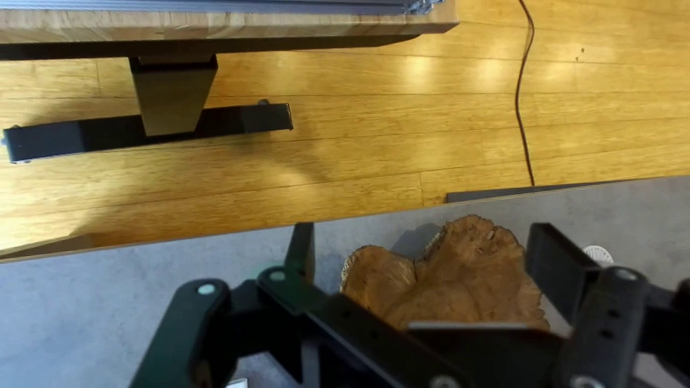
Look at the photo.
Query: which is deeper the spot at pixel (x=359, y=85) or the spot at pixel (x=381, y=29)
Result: the spot at pixel (x=359, y=85)
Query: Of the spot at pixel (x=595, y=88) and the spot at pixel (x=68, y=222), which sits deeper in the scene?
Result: the spot at pixel (x=595, y=88)
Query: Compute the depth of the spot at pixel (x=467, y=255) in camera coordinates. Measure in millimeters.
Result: approx. 450 mm
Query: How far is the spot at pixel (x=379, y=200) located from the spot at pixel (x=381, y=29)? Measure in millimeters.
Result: approx. 901 mm
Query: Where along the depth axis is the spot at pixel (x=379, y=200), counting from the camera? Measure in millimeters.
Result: approx. 1309 mm
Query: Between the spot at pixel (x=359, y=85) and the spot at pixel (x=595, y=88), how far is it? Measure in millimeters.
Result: approx. 1159 mm
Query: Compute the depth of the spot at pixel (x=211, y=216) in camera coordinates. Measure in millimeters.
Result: approx. 1105 mm
